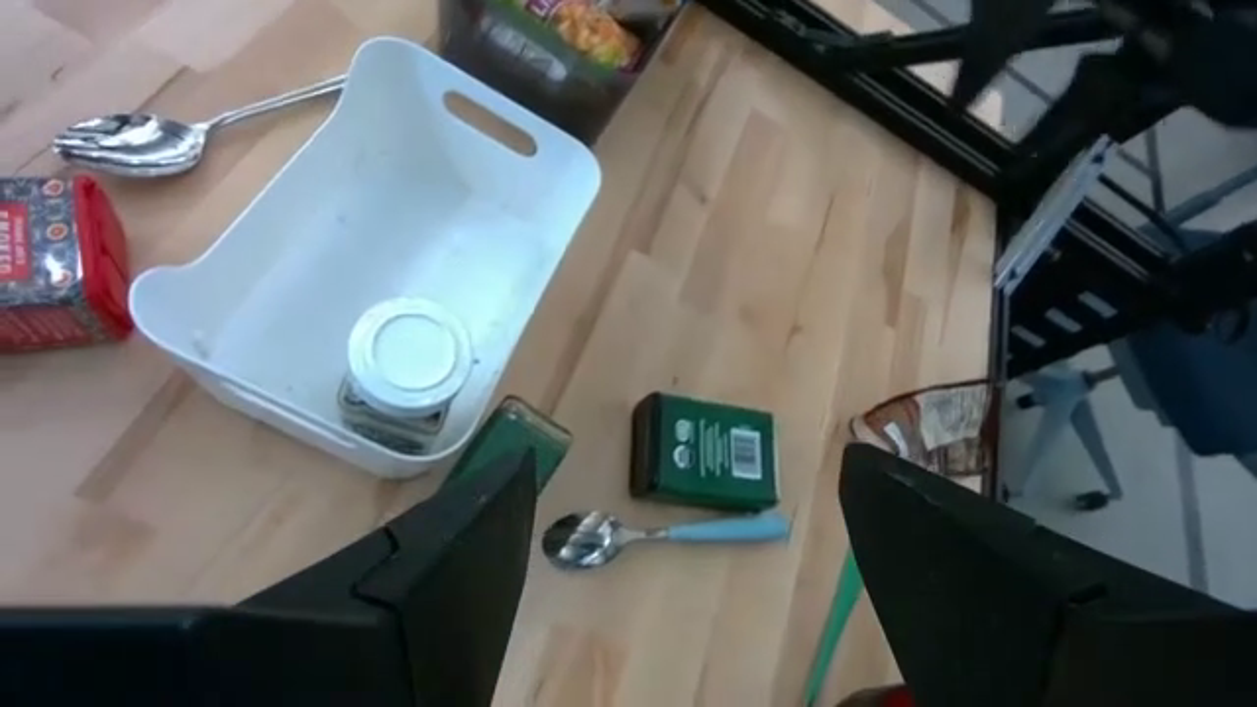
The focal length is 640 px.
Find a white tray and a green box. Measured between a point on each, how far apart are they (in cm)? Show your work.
White tray: pixel (407, 209), depth ≈ 37.6 cm
Green box: pixel (704, 442), depth ≈ 36.5 cm
Difference across the image ≈ 22.2 cm
Depth difference = 37.6 − 36.5 = 1.1 cm
Straight-line distance = √(difference across the image² + depth difference²) = √(22.2² + 1.1²) = 22.2 cm
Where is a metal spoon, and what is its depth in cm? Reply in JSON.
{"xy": [128, 144], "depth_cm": 31.3}
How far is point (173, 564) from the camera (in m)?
0.274
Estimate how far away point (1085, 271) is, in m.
0.663
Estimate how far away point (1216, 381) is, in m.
1.287
